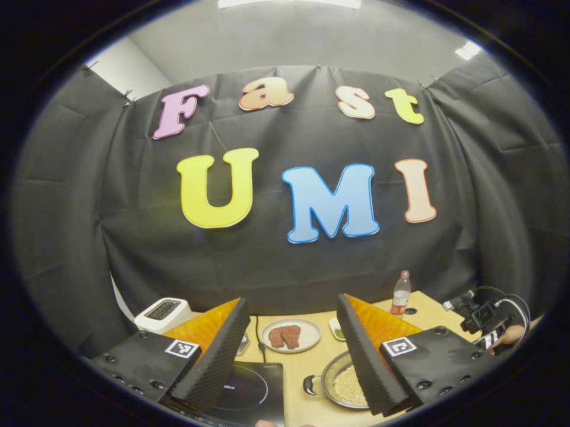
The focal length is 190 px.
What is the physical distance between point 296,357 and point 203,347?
568 mm

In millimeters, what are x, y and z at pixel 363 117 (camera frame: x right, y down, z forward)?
(383, -546, 770)

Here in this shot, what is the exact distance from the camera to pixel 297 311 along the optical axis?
73.3 cm

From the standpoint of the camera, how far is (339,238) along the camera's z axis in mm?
727

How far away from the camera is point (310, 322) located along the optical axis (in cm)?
59.8

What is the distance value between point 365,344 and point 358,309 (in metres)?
0.046

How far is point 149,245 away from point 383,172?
115.0 centimetres

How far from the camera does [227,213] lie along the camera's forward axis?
730 millimetres

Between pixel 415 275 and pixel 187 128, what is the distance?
4.519 ft

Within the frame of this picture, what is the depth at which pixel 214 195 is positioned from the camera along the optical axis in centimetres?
75.3

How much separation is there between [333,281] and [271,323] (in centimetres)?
32.1

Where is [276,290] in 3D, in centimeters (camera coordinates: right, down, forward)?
(-3.5, 36.7, 73.3)

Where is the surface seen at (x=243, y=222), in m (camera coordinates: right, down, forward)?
(-0.164, 0.041, 0.727)

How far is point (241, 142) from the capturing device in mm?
759

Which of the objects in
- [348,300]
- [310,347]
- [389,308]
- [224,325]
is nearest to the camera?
[224,325]

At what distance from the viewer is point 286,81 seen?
0.770 metres

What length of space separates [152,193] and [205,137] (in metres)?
0.381

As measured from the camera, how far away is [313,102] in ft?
2.493

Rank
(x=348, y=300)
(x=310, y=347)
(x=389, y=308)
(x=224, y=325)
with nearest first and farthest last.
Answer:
(x=224, y=325) → (x=348, y=300) → (x=310, y=347) → (x=389, y=308)

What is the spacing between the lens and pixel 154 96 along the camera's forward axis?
735mm

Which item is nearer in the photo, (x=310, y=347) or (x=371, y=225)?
(x=310, y=347)

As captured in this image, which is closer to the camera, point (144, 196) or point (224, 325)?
point (224, 325)

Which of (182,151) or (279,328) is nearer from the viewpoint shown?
(279,328)
